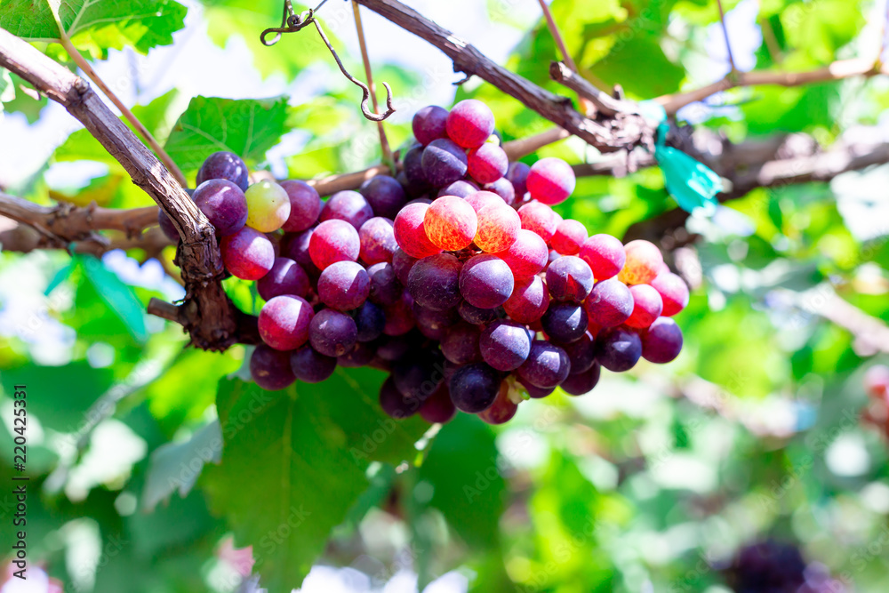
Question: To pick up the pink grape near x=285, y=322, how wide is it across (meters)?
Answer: I'd put it at 0.019m.

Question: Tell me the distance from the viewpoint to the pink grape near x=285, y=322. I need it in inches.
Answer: Maybe 10.4in.

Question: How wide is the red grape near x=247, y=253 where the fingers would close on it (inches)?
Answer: About 0.7in across.

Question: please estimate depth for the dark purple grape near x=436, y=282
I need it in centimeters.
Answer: Its depth is about 24.8cm.

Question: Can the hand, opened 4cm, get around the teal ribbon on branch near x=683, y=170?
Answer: yes

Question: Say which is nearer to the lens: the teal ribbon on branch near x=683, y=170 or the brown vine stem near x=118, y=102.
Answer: The brown vine stem is the nearer one.

